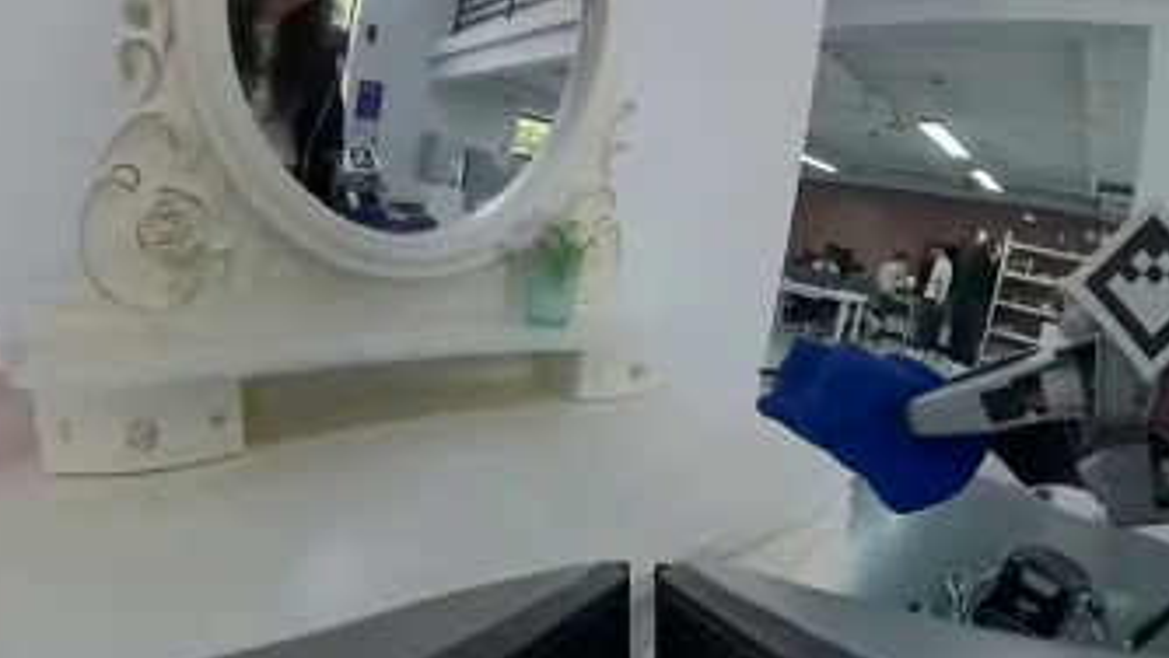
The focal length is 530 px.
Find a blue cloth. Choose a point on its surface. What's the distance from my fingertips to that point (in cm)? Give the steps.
Where the fingertips would meet: pixel (701, 546), depth ≈ 11.0 cm
Blue cloth: pixel (848, 400), depth ≈ 31.3 cm
Ahead = object depth − fingertip depth = 31.3 − 11.0 = 20.3 cm
Right of the fingertips ≈ 10.6 cm
Down from the fingertips ≈ 0.7 cm
Total distance = √(ahead² + right² + down²) = √(20.3² + 10.6² + 0.7²) = 22.9 cm
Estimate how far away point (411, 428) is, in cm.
51.5
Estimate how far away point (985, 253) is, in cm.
506.6
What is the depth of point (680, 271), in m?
0.94
